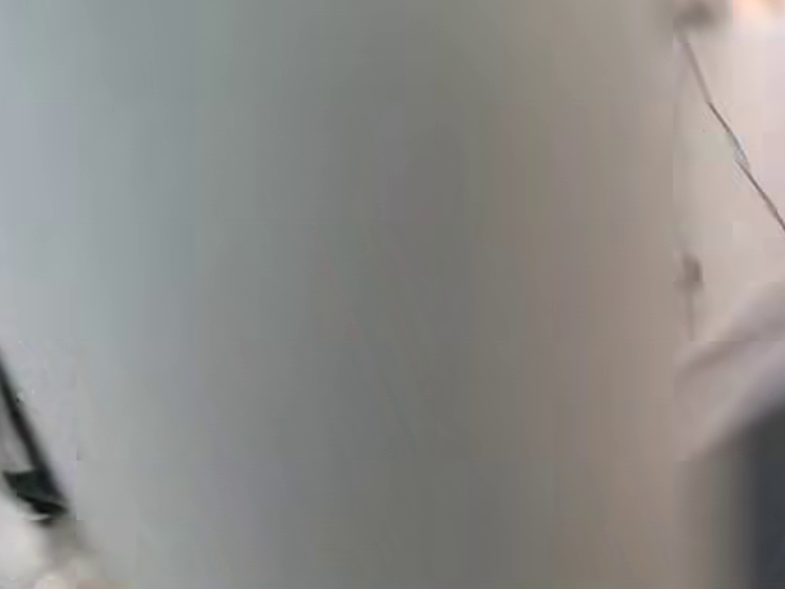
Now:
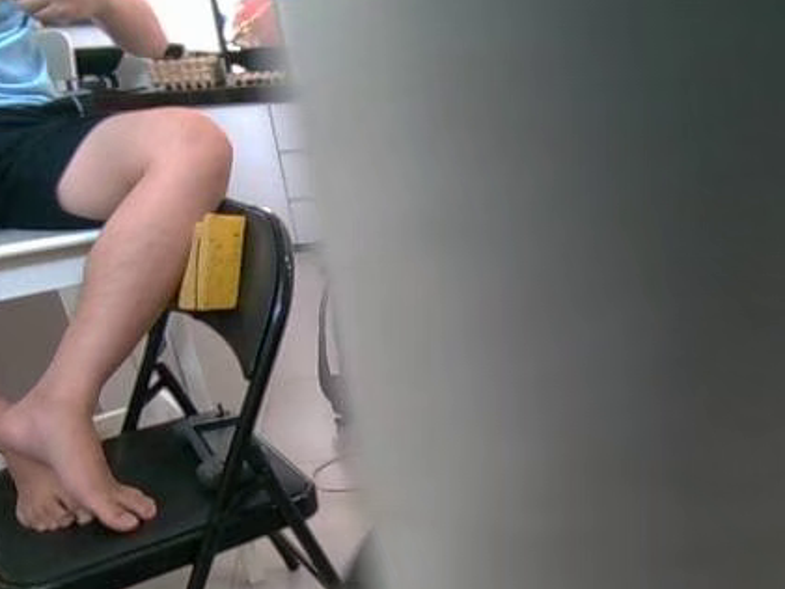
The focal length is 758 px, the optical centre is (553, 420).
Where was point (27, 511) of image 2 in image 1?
out of view
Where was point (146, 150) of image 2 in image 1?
out of view
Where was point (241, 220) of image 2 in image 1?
out of view
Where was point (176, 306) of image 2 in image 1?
out of view
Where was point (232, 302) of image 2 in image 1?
out of view
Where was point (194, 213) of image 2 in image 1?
out of view
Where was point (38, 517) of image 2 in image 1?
out of view
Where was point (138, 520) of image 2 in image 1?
out of view
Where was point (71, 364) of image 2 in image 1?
out of view
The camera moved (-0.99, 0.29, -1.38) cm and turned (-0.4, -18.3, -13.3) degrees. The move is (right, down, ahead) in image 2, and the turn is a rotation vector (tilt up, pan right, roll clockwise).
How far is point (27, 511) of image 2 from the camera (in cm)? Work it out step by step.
Match in image 1: out of view, so can't triangulate
Estimated depth ≈ 82.2 cm
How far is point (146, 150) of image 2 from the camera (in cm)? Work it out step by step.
Match in image 1: out of view, so can't triangulate
Estimated depth ≈ 88.3 cm
